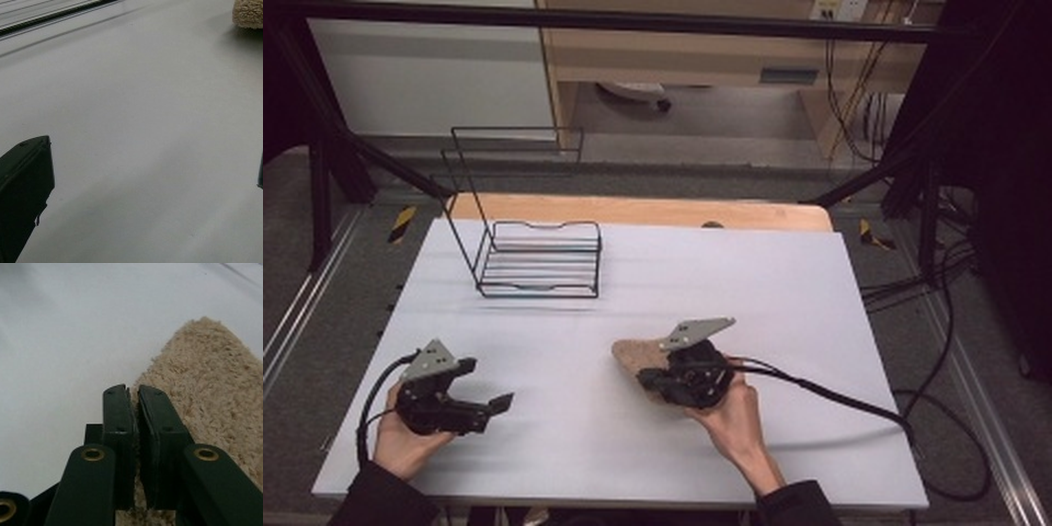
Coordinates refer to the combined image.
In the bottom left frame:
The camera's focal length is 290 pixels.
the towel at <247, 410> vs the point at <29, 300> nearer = the towel at <247, 410>
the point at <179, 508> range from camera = 3 inches
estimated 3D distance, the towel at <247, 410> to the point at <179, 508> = 5 inches
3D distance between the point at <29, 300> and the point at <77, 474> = 9 inches
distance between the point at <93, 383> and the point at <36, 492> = 3 inches
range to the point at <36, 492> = 7 inches
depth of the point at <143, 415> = 4 inches
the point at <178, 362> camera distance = 7 inches
